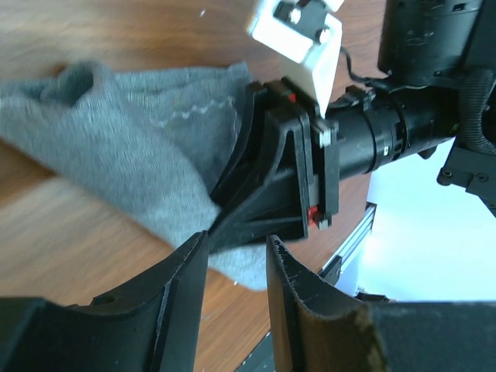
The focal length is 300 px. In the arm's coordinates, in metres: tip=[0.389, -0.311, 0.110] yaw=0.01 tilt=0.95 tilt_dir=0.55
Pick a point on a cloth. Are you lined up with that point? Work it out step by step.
Cloth: at (145, 139)
Where the gripper would land, going straight down: (158, 201)
Error right in the image: about 0.000 m
Error up in the image: about 0.038 m
Image right, in the arm's axes = (cos(yaw), sin(yaw)) = (cos(0.01), sin(0.01)) = (1.000, 0.010)
Image up, in the arm's axes = (-sin(yaw), cos(yaw)) = (-0.010, 1.000)
Move = error right * image right + error up * image up = 0.000 * (1.000, 0.010) + 0.038 * (-0.010, 1.000) = (0.000, 0.038) m
New position = tip + move = (0.389, -0.311) + (0.000, 0.038) = (0.389, -0.273) m
Distance to move = sqrt(0.000^2 + 0.038^2) = 0.038 m
Lined up (within 0.02 m)? 0.038 >= 0.02, so no
